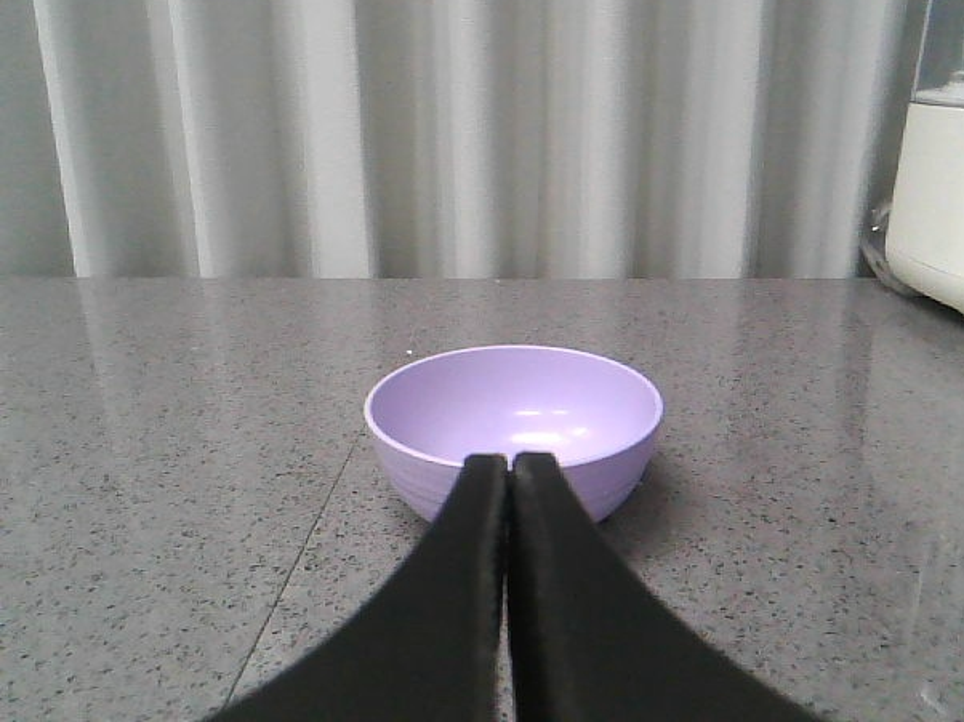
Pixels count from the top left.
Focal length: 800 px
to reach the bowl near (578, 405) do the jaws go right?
yep
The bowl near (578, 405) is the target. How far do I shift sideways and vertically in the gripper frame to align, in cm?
right 3.8 cm, down 11.9 cm
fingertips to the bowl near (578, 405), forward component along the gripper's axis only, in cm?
26.1 cm
